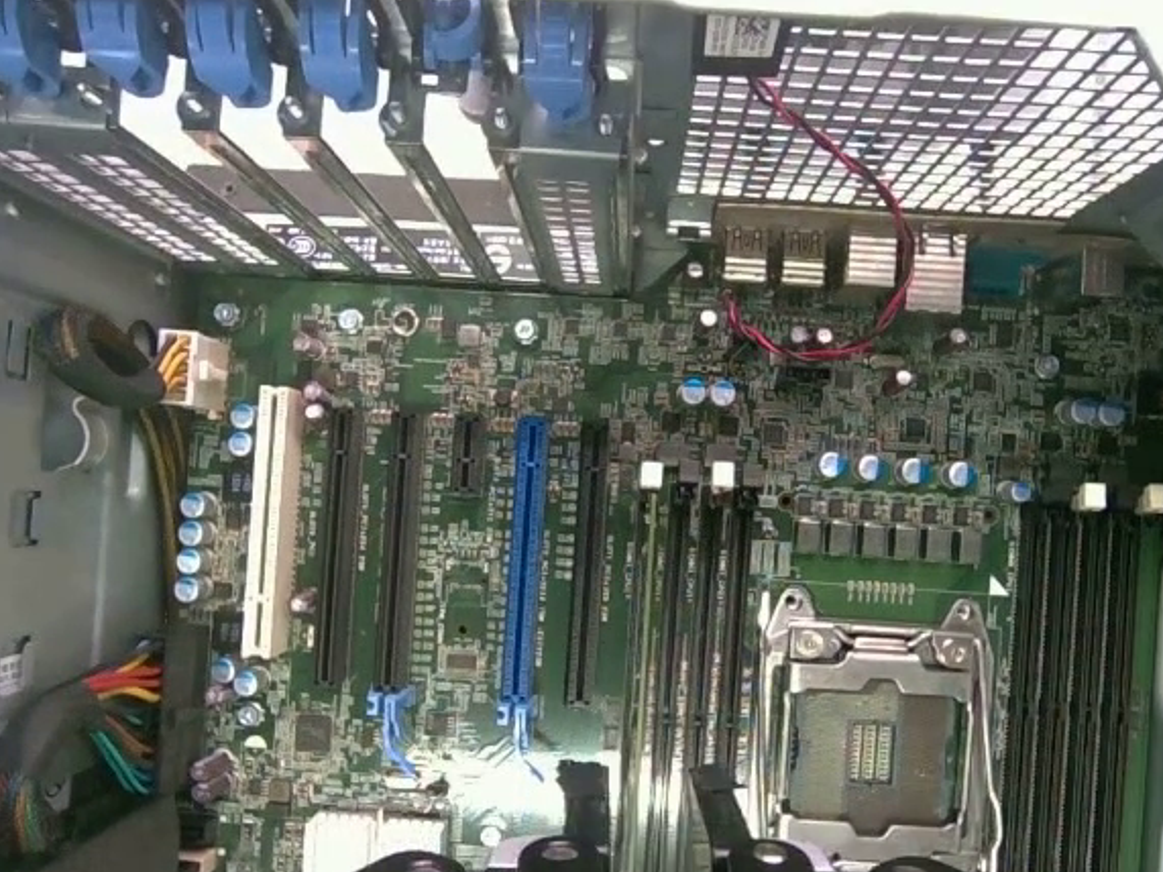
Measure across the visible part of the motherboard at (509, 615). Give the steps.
True size ≈ 27.5 cm
Opposite edges: (186, 619), (1021, 611)
Size in pixels = √((1021 − 186)² + (619 − 611)²) = 835 px
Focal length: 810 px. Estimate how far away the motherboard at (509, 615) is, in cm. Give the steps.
Depth = focal length × true size ÷ size in pixels = 810 × 27.5 ÷ 835 = 26.7 cm
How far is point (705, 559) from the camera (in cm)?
26.1
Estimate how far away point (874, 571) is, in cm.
26.1
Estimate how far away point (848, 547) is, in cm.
25.6
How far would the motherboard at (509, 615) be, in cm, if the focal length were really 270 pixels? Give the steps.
Depth = focal length × true size ÷ size in pixels = 270 × 27.5 ÷ 835 = 8.9 cm
